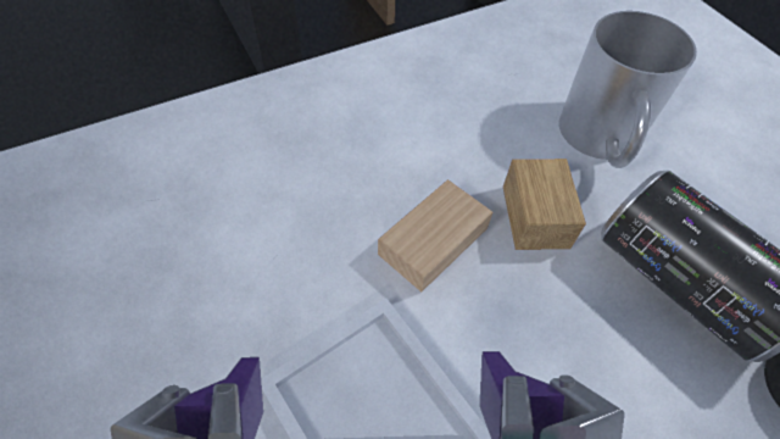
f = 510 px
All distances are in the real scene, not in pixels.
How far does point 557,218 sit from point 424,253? 10 centimetres
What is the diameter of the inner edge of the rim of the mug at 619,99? 7 centimetres
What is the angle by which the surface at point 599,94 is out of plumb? 1 degree
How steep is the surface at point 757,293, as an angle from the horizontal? 37 degrees
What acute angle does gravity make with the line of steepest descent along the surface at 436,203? 90 degrees
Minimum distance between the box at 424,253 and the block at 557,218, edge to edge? 2 centimetres
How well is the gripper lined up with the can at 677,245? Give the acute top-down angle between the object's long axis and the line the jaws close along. 53 degrees
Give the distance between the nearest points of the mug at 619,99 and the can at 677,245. 2 centimetres
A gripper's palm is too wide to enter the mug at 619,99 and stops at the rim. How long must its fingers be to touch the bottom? 9 centimetres
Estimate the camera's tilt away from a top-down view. 34 degrees
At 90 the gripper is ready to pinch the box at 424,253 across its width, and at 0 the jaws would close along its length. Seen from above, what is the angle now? 44 degrees
